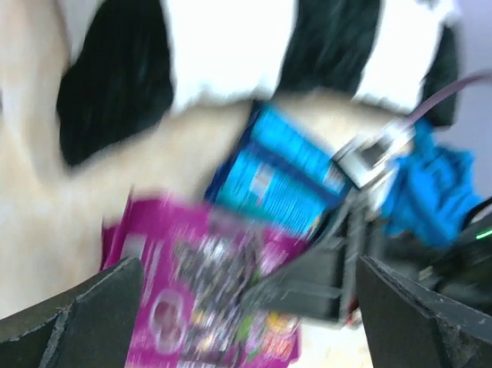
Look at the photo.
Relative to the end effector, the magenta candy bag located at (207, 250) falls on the left.
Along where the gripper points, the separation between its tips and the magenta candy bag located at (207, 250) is 87 millimeters.
